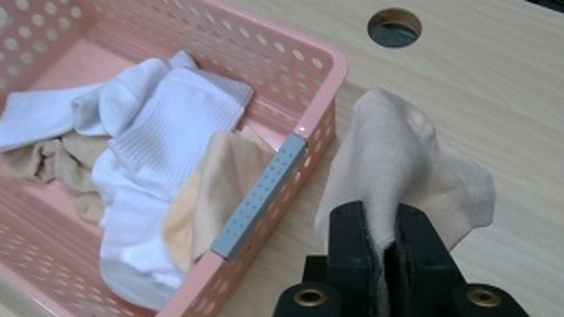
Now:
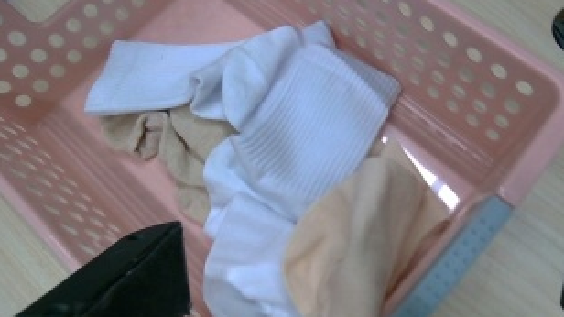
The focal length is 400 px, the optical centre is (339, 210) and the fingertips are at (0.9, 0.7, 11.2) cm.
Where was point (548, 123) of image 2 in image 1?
[327, 79]
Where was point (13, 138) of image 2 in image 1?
out of view
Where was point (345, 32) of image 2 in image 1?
[201, 55]
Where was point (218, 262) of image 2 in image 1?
[113, 247]
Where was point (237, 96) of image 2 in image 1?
[111, 112]
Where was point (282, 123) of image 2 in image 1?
[155, 129]
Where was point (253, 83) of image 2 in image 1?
[125, 101]
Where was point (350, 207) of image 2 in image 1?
[202, 173]
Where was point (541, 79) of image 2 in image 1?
[322, 53]
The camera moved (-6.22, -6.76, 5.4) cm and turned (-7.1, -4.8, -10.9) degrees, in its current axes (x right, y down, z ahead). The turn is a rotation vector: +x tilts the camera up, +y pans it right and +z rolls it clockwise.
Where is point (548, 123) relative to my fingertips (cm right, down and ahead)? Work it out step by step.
Same point in image 1: (327, 79)
Lens distortion: small
Corrected for the turn = (327, 79) rotated by (7.1, 4.8, 10.9) degrees = (392, 25)
Shift in x = 392 - 548 = -156 px
Pixels from centre = 392 - 339 = 53 px
Depth = (focal length · move right - pixels from centre · move ahead) / shift = (400 · (-6.22) - 53 · 5.4) / (-156) = (-2488 - 286.2) / (-156) = -2774.2 / (-156) = 17.8 cm
Right of the camera = (x - centre x) · depth / focal length = (548 - 339) · 17.8 / 400 = 9.3 cm
Down from the camera = (y - centre y) · depth / focal length = (123 - 210) · 17.8 / 400 = -3.9 cm
From the fingertips = (right, down, depth) - fingertips = (9.3, -3.9, 17.8) - (0.9, 0.7, 11.2) = (8.4, -4.6, 6.6) cm
Between the fingers? no
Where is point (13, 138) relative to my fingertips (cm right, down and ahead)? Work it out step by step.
Same point in image 1: out of view, so can't triangulate
Estimated depth ≈ 23.8 cm
Right of the camera ≈ -19.7 cm
Down from the camera ≈ -4.3 cm
From the fingertips = (right, down, depth) - fingertips = (-19.7, -4.3, 23.8) - (0.9, 0.7, 11.2) = (-20.6, -5.0, 12.6) cm
Between the fingers? no
